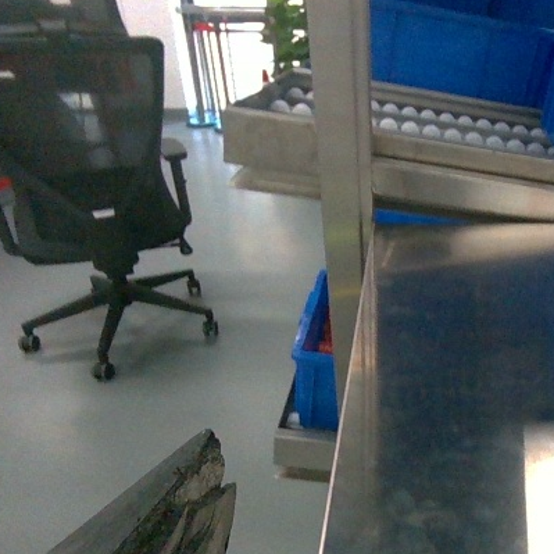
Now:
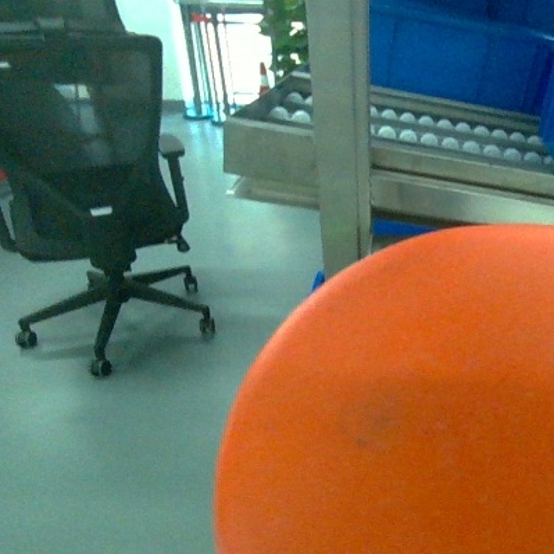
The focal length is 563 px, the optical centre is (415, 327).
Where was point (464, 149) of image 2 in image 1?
[466, 140]
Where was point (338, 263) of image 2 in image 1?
[340, 255]
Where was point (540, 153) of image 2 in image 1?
[544, 144]
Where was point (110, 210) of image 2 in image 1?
[113, 212]
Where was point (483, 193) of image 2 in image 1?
[487, 180]
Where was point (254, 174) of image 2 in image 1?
[255, 164]
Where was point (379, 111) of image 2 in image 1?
[380, 105]
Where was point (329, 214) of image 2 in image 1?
[331, 204]
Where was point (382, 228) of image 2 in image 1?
[385, 217]
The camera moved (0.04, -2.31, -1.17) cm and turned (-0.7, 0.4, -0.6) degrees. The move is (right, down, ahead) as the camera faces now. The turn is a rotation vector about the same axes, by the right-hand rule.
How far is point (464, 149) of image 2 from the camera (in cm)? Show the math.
Match in image 1: (466, 140)
Lens distortion: small
Without the rotation = (466, 140) rotated by (0.7, -0.4, 0.6) degrees = (464, 133)
Parallax in y = 133 − 149 = -16 px
Pixels from centre = 133 − 327 = -194 px
Depth = (focal length × move down − pixels from centre × move ahead) / parallax = (563 × (-2.31) − (-194) × (-1.17)) / (-16) = (-1300.53 − 226.98) / (-16) = -1527.51 / (-16) = 95.5 cm
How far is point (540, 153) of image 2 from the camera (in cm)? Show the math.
Match in image 1: (544, 144)
Lens distortion: small
Without the rotation = (544, 144) rotated by (0.7, -0.4, 0.6) degrees = (542, 138)
Parallax in y = 138 − 153 = -15 px
Pixels from centre = 138 − 327 = -189 px
Depth = (focal length × move down − pixels from centre × move ahead) / parallax = (563 × (-2.31) − (-189) × (-1.17)) / (-15) = (-1300.53 − 221.13) / (-15) = -1521.66 / (-15) = 101.4 cm
